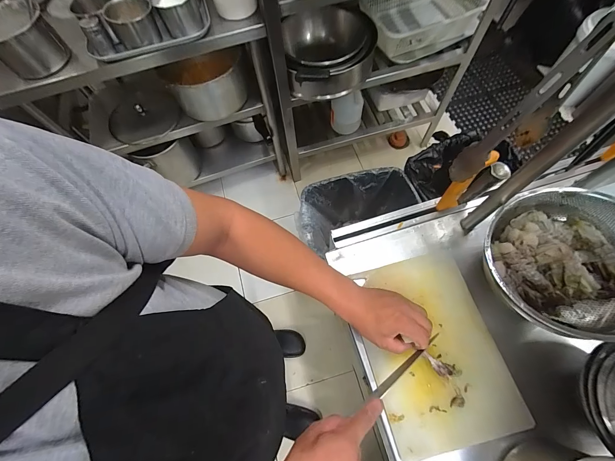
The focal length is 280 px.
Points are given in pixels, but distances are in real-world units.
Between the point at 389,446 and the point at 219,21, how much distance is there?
4.753 ft

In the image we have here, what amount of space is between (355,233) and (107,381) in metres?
0.464

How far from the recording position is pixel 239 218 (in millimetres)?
364

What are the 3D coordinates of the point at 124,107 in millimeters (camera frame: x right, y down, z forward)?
(-793, -536, 1205)

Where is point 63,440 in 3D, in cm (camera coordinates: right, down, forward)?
(-14.0, 12.1, 16.0)

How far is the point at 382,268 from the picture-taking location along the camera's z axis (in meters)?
0.530

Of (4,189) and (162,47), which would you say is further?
(162,47)

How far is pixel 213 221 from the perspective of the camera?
0.344 m

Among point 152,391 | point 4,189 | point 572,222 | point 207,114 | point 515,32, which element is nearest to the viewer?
point 4,189

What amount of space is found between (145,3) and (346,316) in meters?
0.918

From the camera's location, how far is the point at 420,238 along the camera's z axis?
557 mm

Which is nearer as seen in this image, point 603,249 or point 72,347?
point 72,347

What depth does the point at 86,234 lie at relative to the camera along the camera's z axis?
190 mm

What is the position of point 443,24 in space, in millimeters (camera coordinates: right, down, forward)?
(507, -767, 1039)

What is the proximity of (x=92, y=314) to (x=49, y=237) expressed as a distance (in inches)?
2.15

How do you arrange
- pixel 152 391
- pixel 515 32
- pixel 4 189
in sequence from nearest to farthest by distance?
pixel 4 189, pixel 152 391, pixel 515 32

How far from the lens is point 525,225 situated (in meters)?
0.464

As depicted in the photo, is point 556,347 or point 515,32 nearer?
point 556,347

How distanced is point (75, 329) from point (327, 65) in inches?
41.06

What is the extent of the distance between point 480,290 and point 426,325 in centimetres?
17.3

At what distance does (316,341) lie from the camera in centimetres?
123.3

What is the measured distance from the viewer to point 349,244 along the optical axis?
0.568 metres

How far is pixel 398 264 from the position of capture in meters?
0.529
